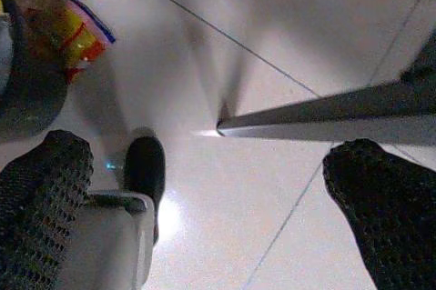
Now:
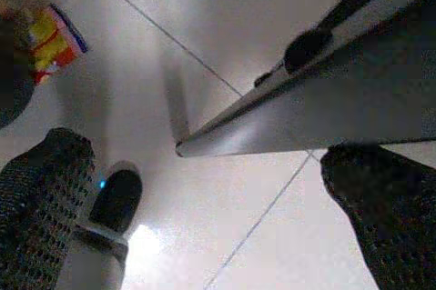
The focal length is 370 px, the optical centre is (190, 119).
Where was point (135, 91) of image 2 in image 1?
[167, 75]
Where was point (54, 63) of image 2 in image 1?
[84, 58]
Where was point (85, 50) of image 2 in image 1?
[113, 41]
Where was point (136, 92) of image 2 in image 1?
[169, 76]
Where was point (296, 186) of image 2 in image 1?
hidden
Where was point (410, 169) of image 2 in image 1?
on the gripper
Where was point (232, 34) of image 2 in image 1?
[256, 5]
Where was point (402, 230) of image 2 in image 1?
on the gripper
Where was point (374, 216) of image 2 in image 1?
on the gripper
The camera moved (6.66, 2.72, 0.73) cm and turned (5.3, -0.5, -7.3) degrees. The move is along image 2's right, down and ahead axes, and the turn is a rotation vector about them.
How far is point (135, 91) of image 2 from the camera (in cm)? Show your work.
In image 1: (167, 75)
Lens distortion: small
With the camera's turn undone = (167, 75) rotated by (-5.3, 0.5, 7.3) degrees = (174, 107)
Shift in x = 174 - 135 = 39 px
Pixels from centre = 174 - 190 = -16 px
Depth = (focal length * move right - pixels from centre * move ahead) / shift = (370 * 6.66 - (-16) * 0.73) / 39 = (2464.2 - (-11.68)) / 39 = 2475.88 / 39 = 63.5 cm
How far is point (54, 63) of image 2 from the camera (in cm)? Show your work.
In image 1: (84, 58)
Lens distortion: small
With the camera's turn undone = (84, 58) rotated by (-5.3, 0.5, 7.3) degrees = (95, 80)
Shift in x = 95 - 54 = 41 px
Pixels from centre = 95 - 190 = -95 px
Depth = (focal length * move right - pixels from centre * move ahead) / shift = (370 * 6.66 - (-95) * 0.73) / 41 = (2464.2 - (-69.35)) / 41 = 2533.55 / 41 = 61.8 cm
